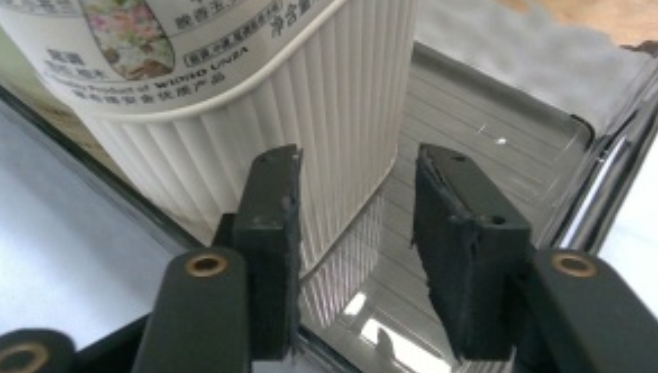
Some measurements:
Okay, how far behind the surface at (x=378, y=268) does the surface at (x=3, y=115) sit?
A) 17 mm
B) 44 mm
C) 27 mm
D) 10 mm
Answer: B) 44 mm
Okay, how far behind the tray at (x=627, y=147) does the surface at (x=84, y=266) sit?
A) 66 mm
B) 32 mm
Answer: A) 66 mm
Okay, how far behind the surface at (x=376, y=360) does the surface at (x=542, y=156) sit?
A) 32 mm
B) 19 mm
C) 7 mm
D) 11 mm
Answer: A) 32 mm
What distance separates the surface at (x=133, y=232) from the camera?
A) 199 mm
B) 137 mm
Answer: A) 199 mm
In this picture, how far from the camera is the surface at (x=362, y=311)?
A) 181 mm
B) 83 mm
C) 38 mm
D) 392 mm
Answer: A) 181 mm
